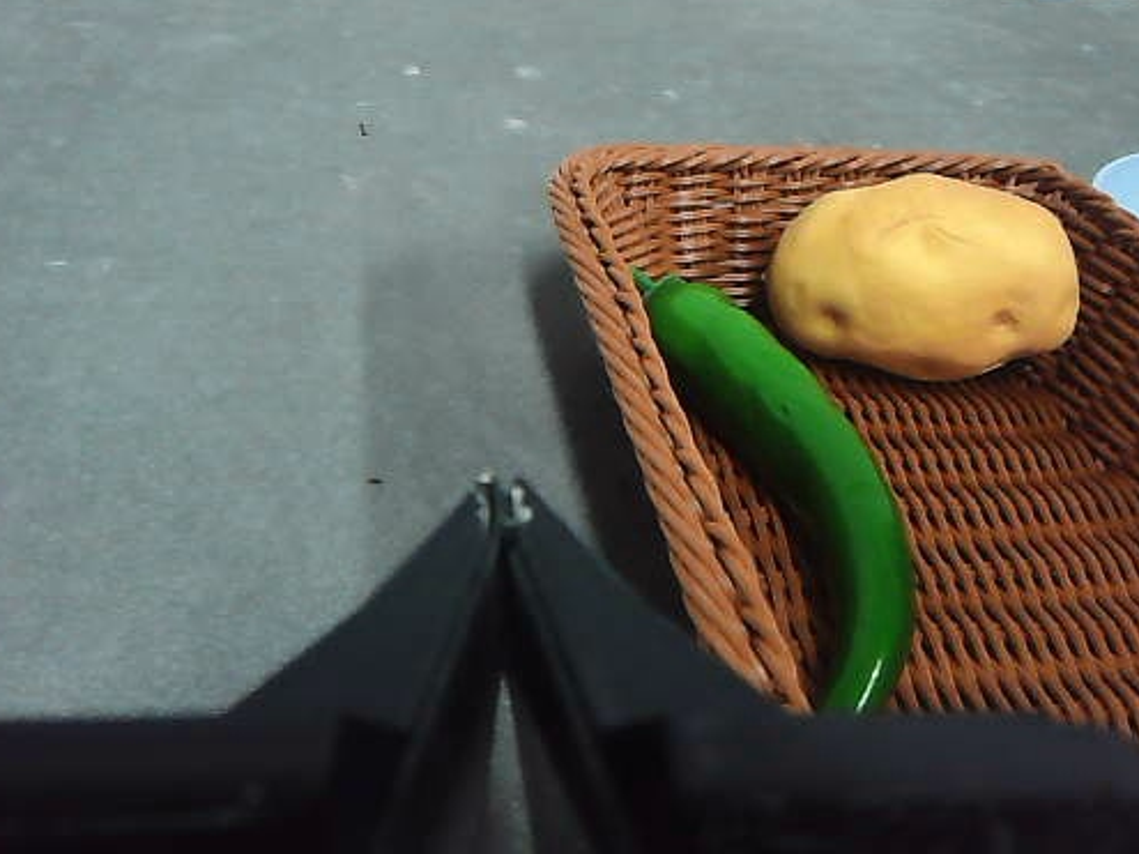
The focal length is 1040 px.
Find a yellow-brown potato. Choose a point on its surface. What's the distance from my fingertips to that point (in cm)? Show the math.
Where the fingertips would meet: pixel (502, 514), depth ≈ 13.3 cm
Yellow-brown potato: pixel (916, 277), depth ≈ 31.1 cm
Ahead = object depth - fingertip depth = 31.1 - 13.3 = 17.8 cm
Right of the fingertips ≈ 12.3 cm
Down from the fingertips ≈ -3.5 cm
Distance = sqrt(ahead^2 + right^2 + down^2) = sqrt(17.8^2 + 12.3^2 + (-3.5)^2) = 21.9 cm
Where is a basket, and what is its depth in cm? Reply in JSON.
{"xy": [1055, 479], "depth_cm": 31.2}
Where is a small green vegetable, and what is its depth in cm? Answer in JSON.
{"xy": [753, 392], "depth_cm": 29.2}
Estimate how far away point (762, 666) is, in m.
0.18
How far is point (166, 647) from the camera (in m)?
0.25
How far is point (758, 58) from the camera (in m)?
0.64
